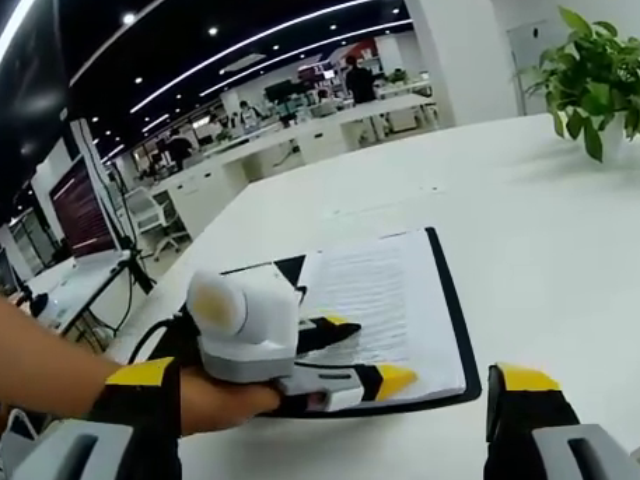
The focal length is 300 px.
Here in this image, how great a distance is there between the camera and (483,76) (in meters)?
2.19

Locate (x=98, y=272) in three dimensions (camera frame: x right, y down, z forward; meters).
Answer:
(-0.490, 0.071, 0.518)

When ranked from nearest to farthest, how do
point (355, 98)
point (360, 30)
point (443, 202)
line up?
point (443, 202)
point (355, 98)
point (360, 30)

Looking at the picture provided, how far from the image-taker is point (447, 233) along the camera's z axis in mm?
451

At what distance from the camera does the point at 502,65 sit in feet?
6.86

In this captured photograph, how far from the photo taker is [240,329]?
0.541 feet

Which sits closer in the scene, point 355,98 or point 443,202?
point 443,202

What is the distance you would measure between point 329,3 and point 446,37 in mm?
2987

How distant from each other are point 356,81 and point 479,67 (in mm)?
2338

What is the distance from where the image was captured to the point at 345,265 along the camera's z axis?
0.46 meters

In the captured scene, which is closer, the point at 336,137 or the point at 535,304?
the point at 535,304

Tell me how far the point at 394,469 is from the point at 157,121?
692.4 cm

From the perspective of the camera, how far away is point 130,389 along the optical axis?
0.10 metres

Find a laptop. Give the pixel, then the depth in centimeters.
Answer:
(79, 213), 54.1 centimeters

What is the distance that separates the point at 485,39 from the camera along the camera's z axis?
1989 mm

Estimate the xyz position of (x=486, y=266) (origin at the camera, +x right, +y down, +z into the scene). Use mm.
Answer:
(221, 36, 349)

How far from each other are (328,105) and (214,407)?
14.531 ft

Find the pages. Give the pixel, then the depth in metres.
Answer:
(380,290), 0.377 metres

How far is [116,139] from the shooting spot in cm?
498.8
